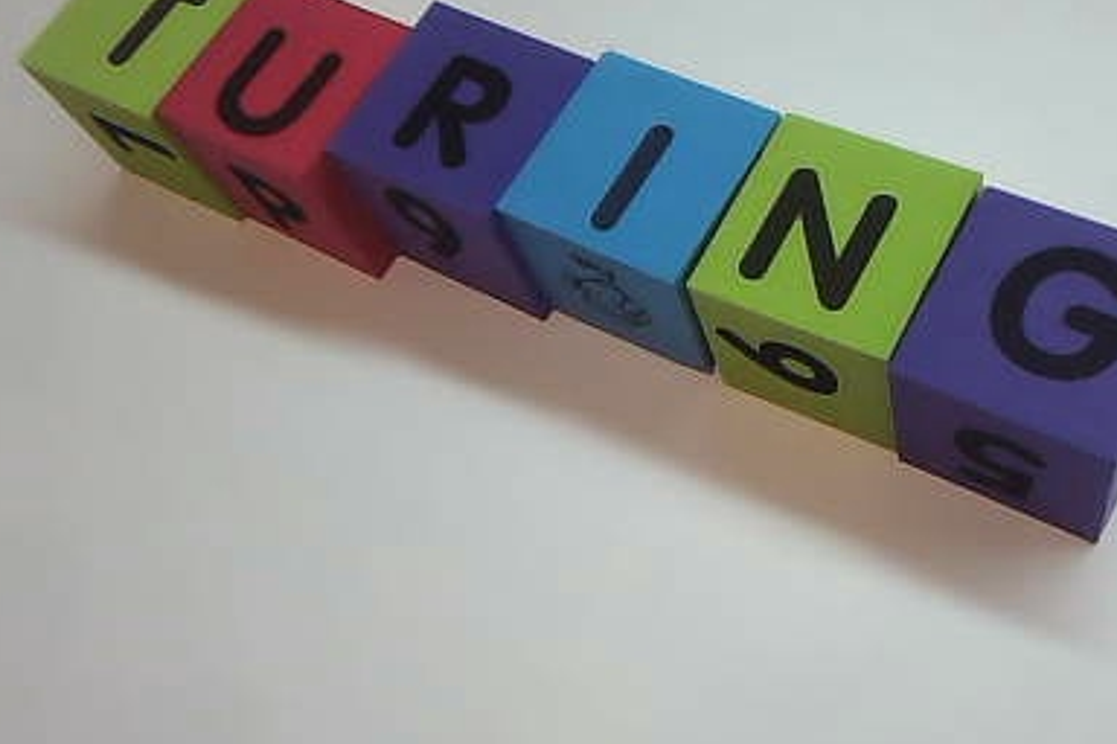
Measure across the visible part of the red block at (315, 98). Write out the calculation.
Actual span ~ 6.5 cm
Endpoints: (258, 217), (358, 10)
Apparent span = sqrt((358 - 258)**2 + (217 - 10)**2) = 230 px
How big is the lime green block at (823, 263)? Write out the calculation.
Actual span ~ 6.7 cm
Endpoints: (776, 402), (866, 138)
Apparent span = sqrt((866 - 776)**2 + (402 - 138)**2) = 279 px
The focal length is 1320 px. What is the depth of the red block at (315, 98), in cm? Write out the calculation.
Depth = focal length * actual span / apparent span = 1320 * 6.5 / 230 = 37.3 cm
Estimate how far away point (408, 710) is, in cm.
31.6
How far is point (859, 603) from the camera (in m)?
0.308
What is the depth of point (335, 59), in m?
0.341
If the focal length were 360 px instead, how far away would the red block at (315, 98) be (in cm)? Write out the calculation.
Depth = focal length * actual span / apparent span = 360 * 6.5 / 230 = 10.2 cm
